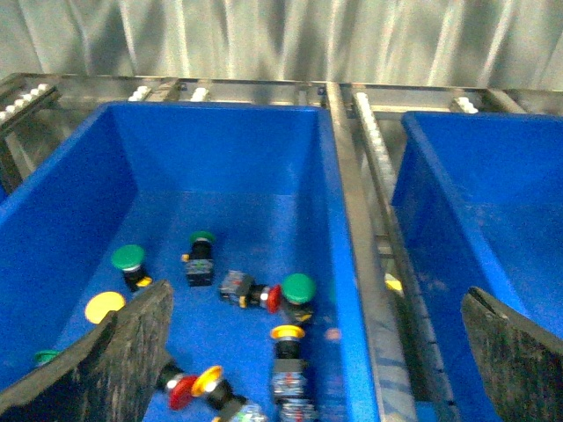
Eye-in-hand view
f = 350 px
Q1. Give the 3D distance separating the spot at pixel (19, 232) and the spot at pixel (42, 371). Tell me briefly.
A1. roughly 37.9 centimetres

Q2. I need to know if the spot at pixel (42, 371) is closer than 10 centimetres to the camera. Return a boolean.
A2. true

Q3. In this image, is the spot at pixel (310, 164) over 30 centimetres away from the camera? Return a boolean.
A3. true

